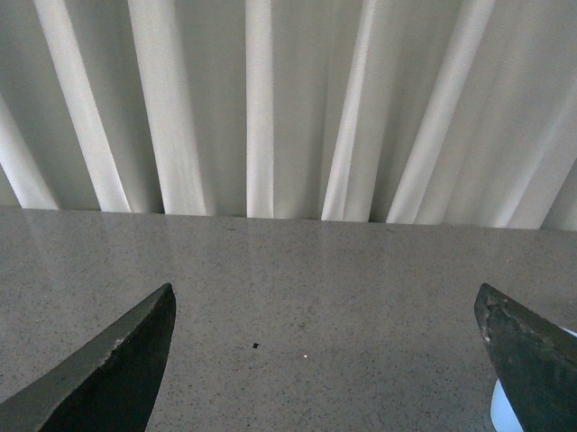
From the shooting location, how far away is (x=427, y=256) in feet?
1.879

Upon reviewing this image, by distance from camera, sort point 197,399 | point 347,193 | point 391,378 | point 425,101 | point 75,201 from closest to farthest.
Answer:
point 197,399
point 391,378
point 425,101
point 347,193
point 75,201

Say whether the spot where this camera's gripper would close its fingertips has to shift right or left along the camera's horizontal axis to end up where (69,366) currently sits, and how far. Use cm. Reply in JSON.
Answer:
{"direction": "left", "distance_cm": 5.0}

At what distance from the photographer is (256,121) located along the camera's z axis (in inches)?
21.23

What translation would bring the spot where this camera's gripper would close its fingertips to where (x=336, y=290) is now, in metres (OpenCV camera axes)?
(0.058, 0.074, 0.397)

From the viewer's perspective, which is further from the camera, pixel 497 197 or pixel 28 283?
pixel 497 197

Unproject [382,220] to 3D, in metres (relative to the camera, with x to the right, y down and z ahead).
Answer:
(0.176, -0.003, 0.669)

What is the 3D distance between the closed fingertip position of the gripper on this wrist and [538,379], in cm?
5.3

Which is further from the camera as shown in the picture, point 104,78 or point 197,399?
point 104,78

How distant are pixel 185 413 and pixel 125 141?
43.1cm

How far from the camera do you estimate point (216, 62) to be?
0.535 metres

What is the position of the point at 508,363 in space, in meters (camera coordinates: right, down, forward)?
(0.053, 0.034, 0.085)

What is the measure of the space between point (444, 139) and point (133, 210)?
543 millimetres

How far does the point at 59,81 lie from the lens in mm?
520

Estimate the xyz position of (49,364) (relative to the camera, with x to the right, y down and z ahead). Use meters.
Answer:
(-0.260, 0.155, 0.387)

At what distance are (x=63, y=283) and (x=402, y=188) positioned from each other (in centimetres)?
53.7

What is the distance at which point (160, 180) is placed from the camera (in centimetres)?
62.1

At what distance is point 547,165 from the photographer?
56.6 centimetres

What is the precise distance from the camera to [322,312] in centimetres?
46.3

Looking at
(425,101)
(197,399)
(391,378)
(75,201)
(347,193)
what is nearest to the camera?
(197,399)

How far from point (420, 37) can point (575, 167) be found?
0.342 meters

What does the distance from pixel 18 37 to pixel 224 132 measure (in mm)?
322

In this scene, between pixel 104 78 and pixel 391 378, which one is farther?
pixel 104 78

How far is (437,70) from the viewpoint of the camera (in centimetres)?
52.6

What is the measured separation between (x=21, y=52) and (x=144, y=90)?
0.197 metres

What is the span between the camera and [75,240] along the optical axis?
0.581 m

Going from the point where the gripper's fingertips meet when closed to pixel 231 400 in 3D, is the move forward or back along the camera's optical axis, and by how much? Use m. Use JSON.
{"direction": "forward", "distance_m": 0.257}
